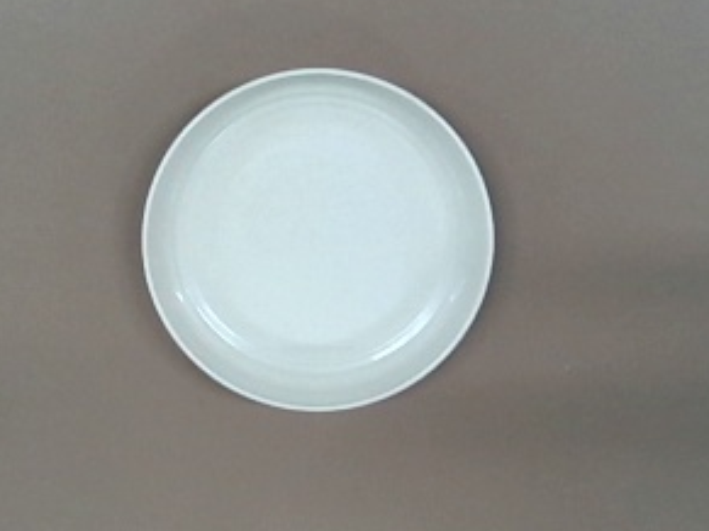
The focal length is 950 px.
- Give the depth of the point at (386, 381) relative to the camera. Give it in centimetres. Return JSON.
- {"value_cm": 56.2}
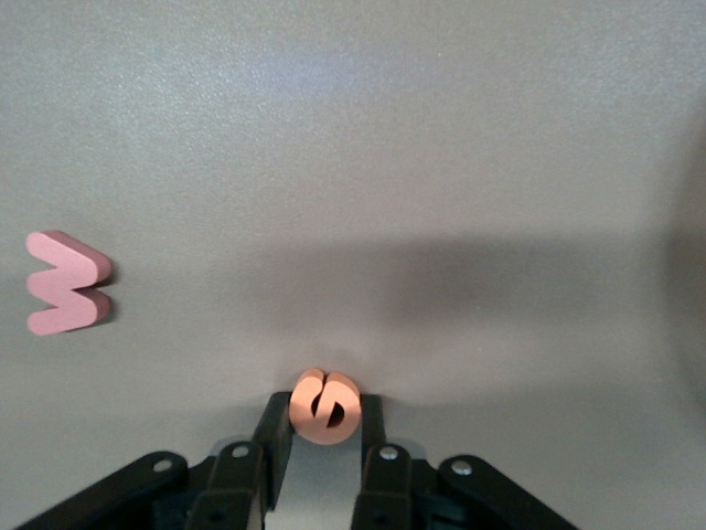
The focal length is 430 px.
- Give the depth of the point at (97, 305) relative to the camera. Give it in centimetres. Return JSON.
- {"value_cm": 14.6}
